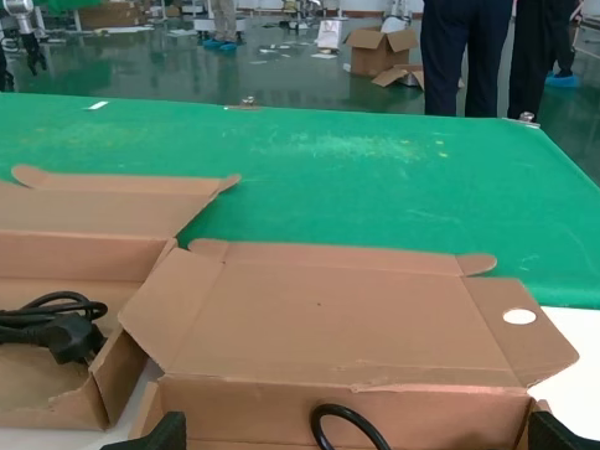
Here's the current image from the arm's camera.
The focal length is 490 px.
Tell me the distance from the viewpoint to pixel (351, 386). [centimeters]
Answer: 30.6 cm
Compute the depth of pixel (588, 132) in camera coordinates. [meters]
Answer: 3.046 m
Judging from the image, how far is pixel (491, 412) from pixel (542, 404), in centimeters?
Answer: 3.2 cm
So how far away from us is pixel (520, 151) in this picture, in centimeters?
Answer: 75.7 cm
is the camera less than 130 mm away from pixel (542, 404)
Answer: no
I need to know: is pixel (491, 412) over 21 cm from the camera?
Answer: yes
